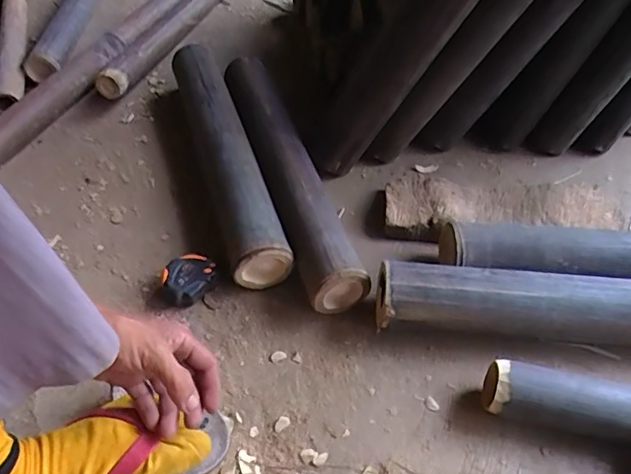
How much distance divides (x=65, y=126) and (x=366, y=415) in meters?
0.679

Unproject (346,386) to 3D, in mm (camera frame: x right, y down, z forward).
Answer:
(35, 170, 607)

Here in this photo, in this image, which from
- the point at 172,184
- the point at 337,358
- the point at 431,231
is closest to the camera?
the point at 337,358

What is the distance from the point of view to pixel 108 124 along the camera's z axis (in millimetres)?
913

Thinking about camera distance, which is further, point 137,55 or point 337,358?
point 137,55

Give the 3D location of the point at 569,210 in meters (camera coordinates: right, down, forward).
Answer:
(0.343, -0.036, 0.719)

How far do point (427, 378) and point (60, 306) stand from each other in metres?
0.420

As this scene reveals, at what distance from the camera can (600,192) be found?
75.6 cm

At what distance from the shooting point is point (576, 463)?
55.4 cm

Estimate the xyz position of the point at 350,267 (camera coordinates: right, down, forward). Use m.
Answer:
(0.040, 0.035, 0.615)

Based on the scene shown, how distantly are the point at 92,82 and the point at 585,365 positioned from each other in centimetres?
86.5

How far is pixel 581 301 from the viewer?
1.944 ft

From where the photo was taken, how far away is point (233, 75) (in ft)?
3.031

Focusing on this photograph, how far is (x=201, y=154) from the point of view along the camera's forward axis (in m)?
0.799

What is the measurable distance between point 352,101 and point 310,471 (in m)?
0.654

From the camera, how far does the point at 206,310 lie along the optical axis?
668 millimetres

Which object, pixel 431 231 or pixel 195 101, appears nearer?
pixel 431 231

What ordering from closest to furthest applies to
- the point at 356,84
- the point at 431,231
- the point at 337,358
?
the point at 337,358 < the point at 431,231 < the point at 356,84

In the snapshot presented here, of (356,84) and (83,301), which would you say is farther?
(356,84)

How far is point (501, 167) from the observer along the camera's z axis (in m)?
0.844

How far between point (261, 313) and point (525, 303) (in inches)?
12.31

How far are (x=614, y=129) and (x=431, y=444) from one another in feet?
1.709

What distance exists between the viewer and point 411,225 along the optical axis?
739mm
